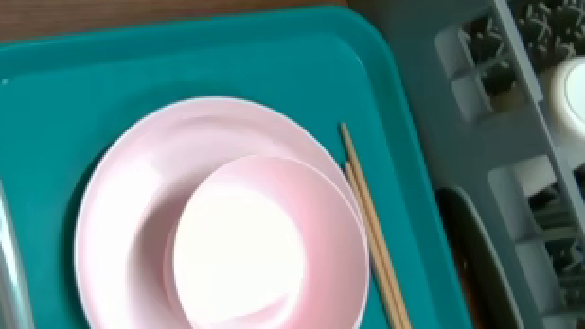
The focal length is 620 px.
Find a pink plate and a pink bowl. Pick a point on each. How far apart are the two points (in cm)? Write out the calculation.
Pink plate: at (205, 133), depth ≈ 36.3 cm
Pink bowl: at (269, 233), depth ≈ 37.7 cm
Difference across the image ≈ 7.1 cm
Depth difference = 37.7 - 36.3 = 1.4 cm
Total distance = √(difference across the image² + depth difference²) = √(7.1² + 1.4²) = 7.2 cm
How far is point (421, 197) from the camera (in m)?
0.428
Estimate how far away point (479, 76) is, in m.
0.394
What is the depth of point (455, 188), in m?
0.426
